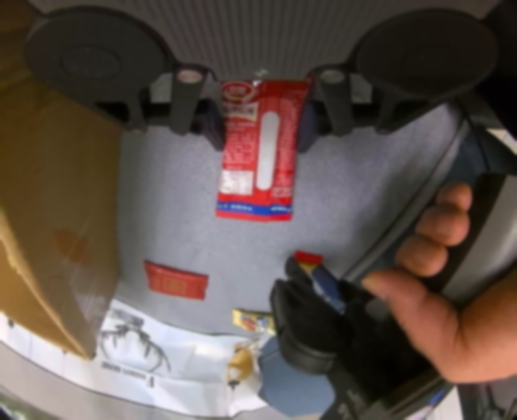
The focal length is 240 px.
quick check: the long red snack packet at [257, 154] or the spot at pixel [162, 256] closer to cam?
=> the long red snack packet at [257, 154]
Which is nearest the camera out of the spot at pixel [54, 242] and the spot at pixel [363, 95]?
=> the spot at pixel [54, 242]
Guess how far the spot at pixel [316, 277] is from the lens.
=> 9 inches
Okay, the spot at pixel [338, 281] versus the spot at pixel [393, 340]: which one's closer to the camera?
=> the spot at pixel [393, 340]
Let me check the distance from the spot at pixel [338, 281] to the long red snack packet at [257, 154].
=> 6 inches
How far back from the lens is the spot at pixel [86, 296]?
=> 7 inches
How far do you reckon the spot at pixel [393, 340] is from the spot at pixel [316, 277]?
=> 5 inches
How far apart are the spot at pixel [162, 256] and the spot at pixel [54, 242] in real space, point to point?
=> 6 inches
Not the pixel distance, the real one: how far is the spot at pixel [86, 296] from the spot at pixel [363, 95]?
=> 11 inches
